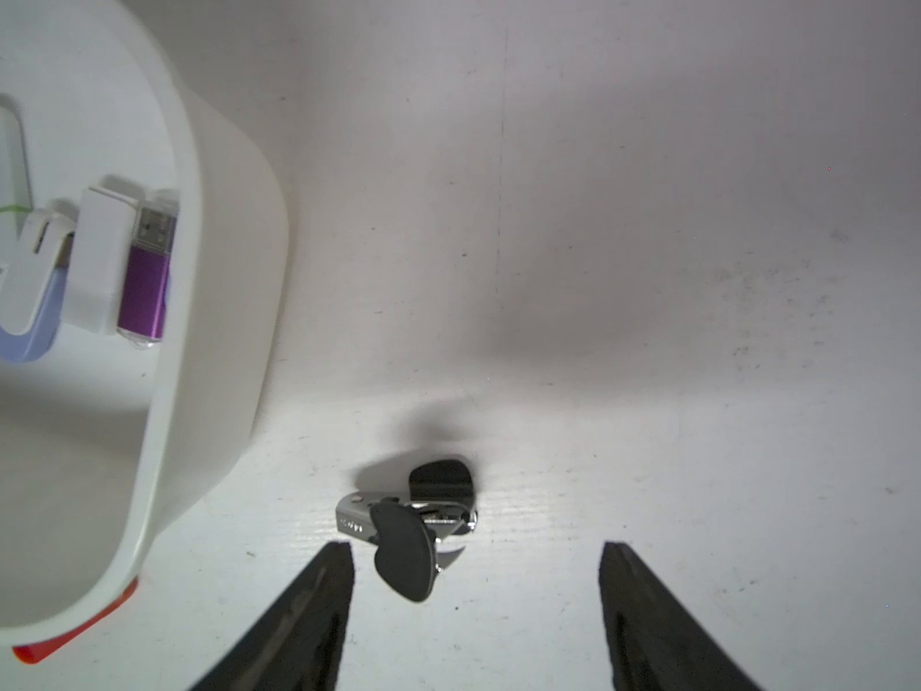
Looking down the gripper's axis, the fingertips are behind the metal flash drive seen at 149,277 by 7.9 cm.
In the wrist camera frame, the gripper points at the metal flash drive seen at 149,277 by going up.
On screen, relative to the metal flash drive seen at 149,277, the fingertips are lower.
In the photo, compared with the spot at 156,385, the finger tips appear lower.
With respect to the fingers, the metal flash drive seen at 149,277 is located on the left.
